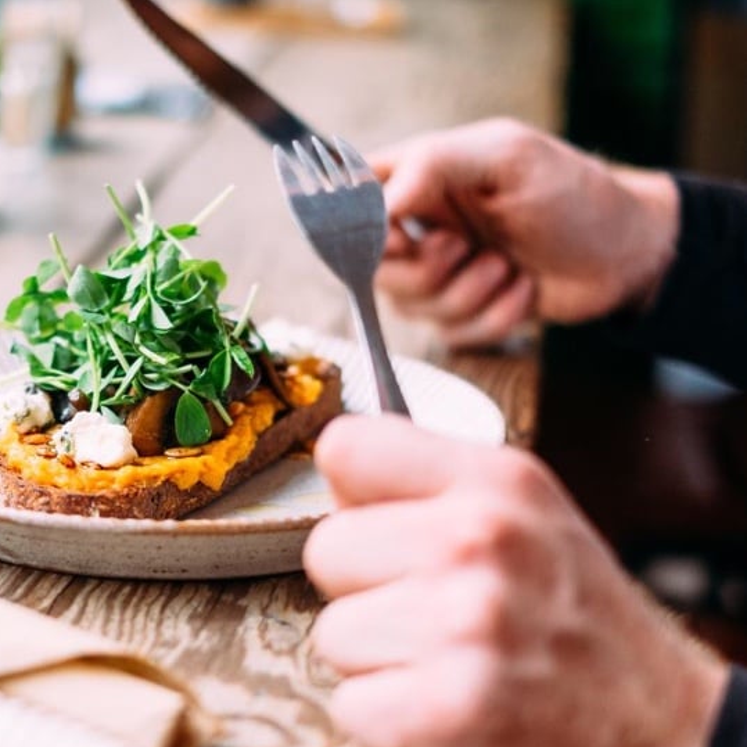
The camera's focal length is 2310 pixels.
**Where along the depth axis is the fork, counting from the camera?**
838mm

**What is the depth value of the crumbled cheese at pixel 94,441?**
780mm

**The crumbled cheese at pixel 94,441 from the fork at pixel 345,236, distance?**
128mm

